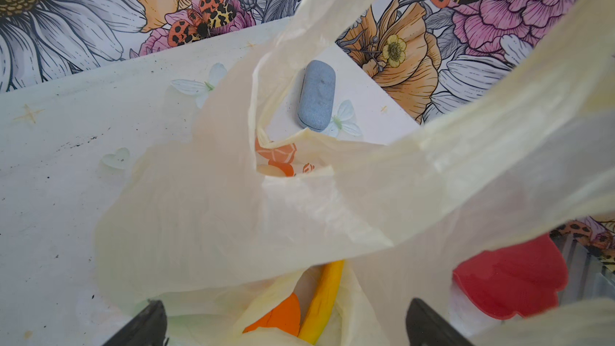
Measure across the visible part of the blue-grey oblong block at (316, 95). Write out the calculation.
Physical span ≈ 6.1 cm
Edges: (301, 93), (333, 98)
Apparent span = √((333 − 301)² + (98 − 93)²) = 32 px
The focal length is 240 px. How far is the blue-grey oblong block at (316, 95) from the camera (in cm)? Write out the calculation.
Depth = focal length × physical span / apparent span = 240 × 6.1 / 32 = 45.8 cm
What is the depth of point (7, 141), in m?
0.320
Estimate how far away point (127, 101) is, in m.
0.387
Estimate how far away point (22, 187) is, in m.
0.299
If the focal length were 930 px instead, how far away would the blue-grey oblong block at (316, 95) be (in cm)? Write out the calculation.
Depth = focal length × physical span / apparent span = 930 × 6.1 / 32 = 177.3 cm
